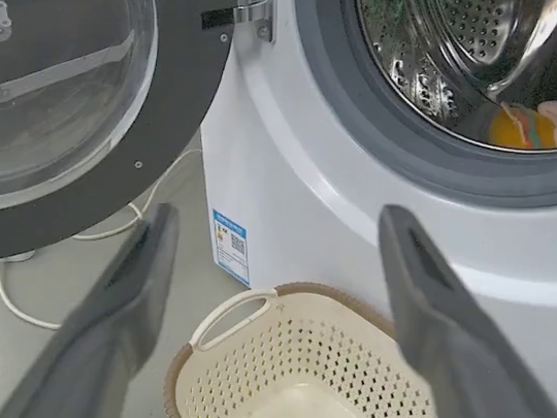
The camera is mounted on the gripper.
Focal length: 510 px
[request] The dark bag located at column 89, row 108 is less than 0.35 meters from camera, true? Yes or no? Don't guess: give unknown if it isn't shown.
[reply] unknown
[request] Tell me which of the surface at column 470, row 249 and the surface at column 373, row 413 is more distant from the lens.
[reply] the surface at column 373, row 413
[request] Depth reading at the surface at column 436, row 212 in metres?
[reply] 0.470 meters
